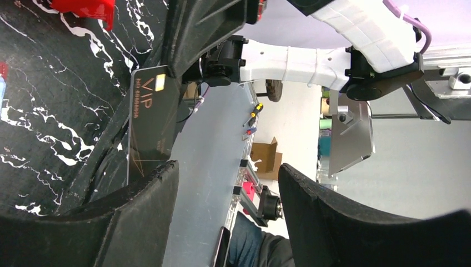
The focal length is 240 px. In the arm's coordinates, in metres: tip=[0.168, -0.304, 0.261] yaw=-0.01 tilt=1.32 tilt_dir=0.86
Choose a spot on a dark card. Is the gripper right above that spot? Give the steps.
Dark card: pixel (156, 90)
Spot straight below the gripper: left of the picture
Gap right in the picture ≈ -0.019 m (as if seen from straight overhead; perspective puts the point's pixel right of the landing spot)
Gap up in the picture ≈ 0.045 m
Picture right, in the arm's axes = (cos(yaw), sin(yaw)) = (cos(-0.01), sin(-0.01)) = (1.000, -0.010)
Picture up, in the arm's axes = (-sin(yaw), cos(yaw)) = (0.010, 1.000)
Move = gap right × picture right + gap up × picture up = -0.019 × (1.000, -0.010) + 0.045 × (0.010, 1.000) = (-0.019, 0.045) m
New position = tip + move = (0.168, -0.304) + (-0.019, 0.045) = (0.149, -0.259) m
Distance to move = √((-0.019)² + 0.045²) = 0.049 m
Lined up (within 0.02 m)? 0.049 ≥ 0.02, so no
